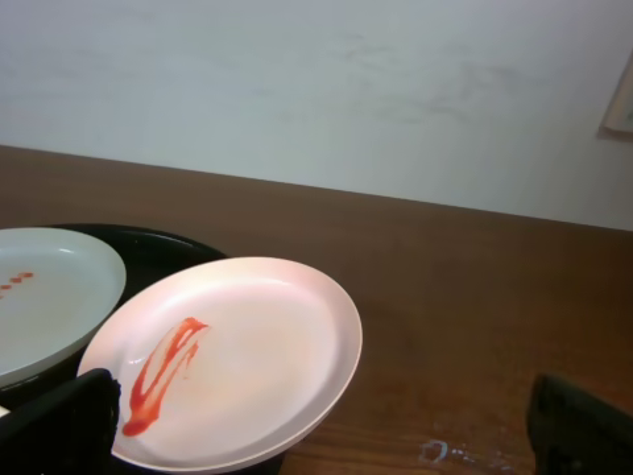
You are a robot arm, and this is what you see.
Is the paler plate at (x=9, y=297) located on the left relative to the gripper in this image? (yes/no)
Answer:
Yes.
How far do the fingertips need to slide left or right to match up with the white plate at (x=232, y=356), in cm?
Answer:
6.3 centimetres to the left.
my fingertips and the black tray at (x=172, y=247): how far apart, in cm?
Answer:
34.6 centimetres.
How far ahead of the fingertips is the paler plate at (x=9, y=297), measured along the gripper's pointing direction, in cm?
Answer:
21.8 centimetres.
How far is the white plate at (x=232, y=356) beyond where the jaws currently end, along the gripper axis, in cm?
Answer:
16.6 centimetres.
